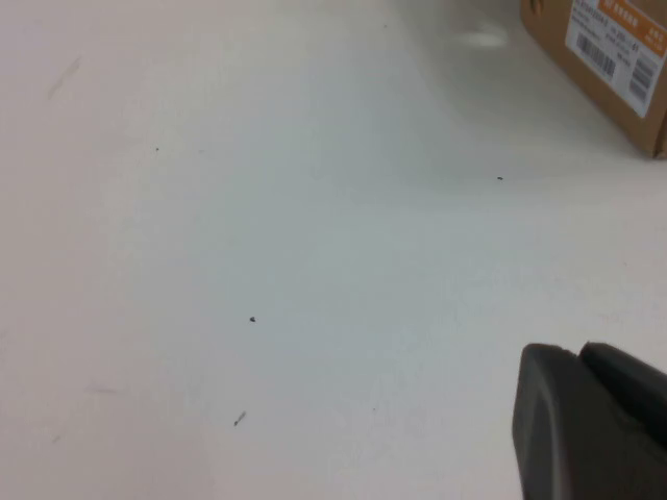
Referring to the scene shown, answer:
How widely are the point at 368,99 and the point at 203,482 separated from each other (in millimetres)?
274

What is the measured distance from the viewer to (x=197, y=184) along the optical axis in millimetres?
353

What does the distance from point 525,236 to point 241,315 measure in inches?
5.87

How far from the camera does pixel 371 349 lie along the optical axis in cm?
27.7

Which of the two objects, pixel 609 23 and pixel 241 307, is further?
pixel 609 23

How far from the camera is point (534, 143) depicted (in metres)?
0.386

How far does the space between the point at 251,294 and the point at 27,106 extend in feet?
0.703

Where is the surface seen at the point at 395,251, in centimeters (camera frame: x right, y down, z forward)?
(3.3, -0.6, 31.5)

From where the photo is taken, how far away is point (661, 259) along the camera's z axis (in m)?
0.315

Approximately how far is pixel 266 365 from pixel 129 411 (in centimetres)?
5.9

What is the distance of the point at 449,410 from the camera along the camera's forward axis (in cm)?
25.6

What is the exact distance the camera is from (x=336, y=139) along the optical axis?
0.383 metres

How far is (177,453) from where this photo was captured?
0.816 feet

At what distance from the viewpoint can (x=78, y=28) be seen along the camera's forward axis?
1.581 ft

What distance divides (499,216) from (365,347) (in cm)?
11.2

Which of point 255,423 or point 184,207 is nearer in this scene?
point 255,423

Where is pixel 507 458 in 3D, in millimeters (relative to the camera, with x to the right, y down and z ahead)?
(67, 74, 242)

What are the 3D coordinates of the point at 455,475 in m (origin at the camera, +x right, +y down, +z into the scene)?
(0.047, 0.079, 0.235)

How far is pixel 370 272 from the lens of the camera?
0.304 meters

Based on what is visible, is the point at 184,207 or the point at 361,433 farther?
the point at 184,207

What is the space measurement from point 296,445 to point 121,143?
8.80 inches
